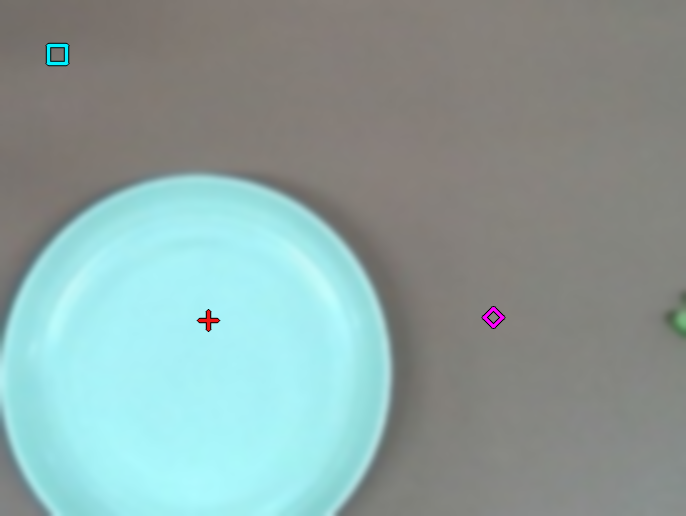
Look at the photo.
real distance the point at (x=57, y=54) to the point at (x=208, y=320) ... 178mm.
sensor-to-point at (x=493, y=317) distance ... 563mm.
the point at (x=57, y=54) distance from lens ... 574mm.
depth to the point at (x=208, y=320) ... 548mm.
